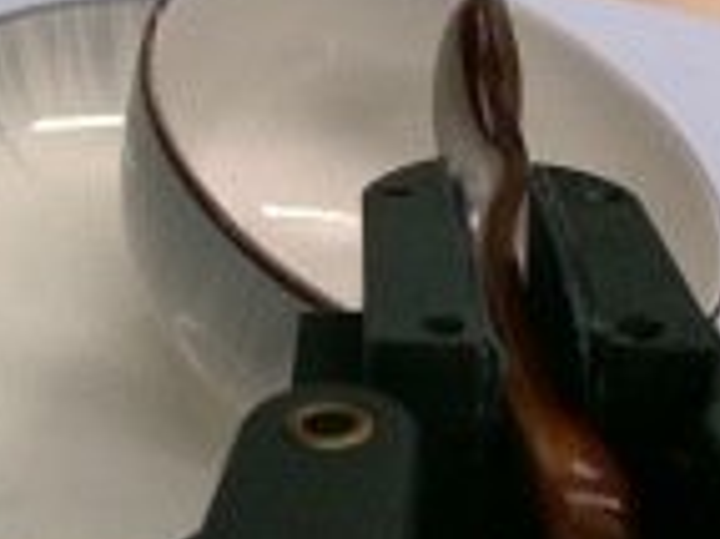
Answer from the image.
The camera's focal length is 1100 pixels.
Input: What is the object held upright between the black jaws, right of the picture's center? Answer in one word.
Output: Spoon
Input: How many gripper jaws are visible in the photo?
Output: There are two gripper jaws visible.
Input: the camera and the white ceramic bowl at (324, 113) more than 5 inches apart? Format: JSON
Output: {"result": true}
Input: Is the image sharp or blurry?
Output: The image is blurry, with soft edges and little fine detail.
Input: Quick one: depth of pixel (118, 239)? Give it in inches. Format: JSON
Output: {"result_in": 9.8}
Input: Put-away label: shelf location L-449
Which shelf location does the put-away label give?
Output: The label gives shelf location L-449.
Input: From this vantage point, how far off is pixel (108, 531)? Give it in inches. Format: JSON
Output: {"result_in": 7.9}
